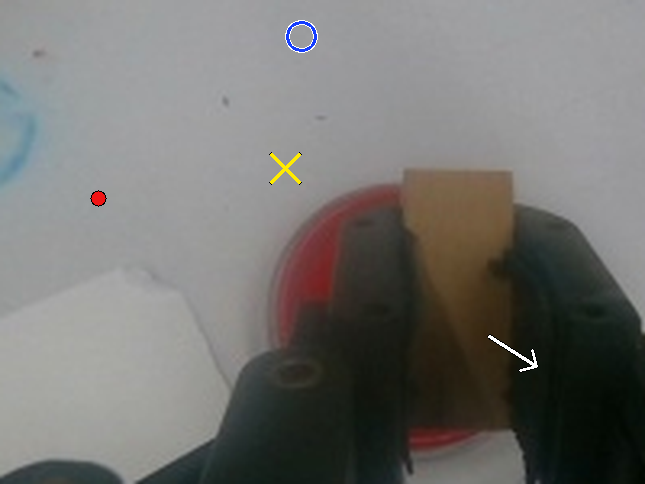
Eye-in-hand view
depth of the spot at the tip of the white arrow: 8.1 cm
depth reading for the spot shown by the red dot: 21.9 cm
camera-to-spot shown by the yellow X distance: 22.5 cm
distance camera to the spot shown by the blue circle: 24.3 cm
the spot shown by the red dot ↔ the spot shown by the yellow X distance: 5.7 cm
